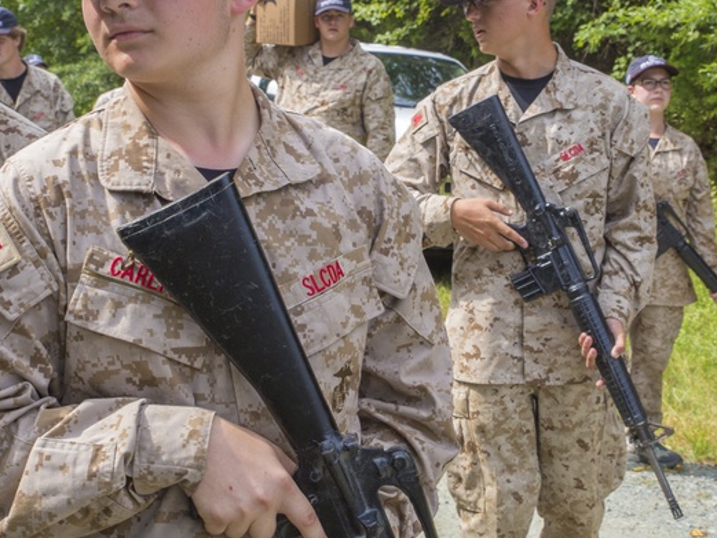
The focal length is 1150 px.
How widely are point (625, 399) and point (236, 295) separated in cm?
248

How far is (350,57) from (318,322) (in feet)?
20.9

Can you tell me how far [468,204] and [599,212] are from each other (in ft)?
1.59

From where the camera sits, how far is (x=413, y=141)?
4272 millimetres

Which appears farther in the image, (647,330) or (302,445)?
(647,330)

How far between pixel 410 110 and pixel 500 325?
6720 mm

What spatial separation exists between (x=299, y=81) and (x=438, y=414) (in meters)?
6.31

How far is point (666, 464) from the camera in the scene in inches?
242

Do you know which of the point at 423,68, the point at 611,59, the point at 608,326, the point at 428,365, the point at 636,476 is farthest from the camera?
the point at 611,59

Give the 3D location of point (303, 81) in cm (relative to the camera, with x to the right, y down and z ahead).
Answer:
(-39, -133, 814)

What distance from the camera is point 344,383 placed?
6.55 ft

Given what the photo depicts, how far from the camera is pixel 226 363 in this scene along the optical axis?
1.85 metres

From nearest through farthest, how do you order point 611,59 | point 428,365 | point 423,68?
point 428,365 < point 423,68 < point 611,59

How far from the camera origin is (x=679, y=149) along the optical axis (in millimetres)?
6858

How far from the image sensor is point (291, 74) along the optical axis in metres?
8.27

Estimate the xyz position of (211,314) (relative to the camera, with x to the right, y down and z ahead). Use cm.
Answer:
(-22, 7, 174)

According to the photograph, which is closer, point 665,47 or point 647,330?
point 647,330

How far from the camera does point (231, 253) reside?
1720 mm

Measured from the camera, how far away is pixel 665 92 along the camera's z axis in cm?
701

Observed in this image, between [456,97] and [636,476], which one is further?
[636,476]

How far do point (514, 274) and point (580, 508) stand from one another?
84cm

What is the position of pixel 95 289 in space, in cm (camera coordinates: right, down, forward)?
(-41, 3, 177)

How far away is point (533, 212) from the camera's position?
3883mm
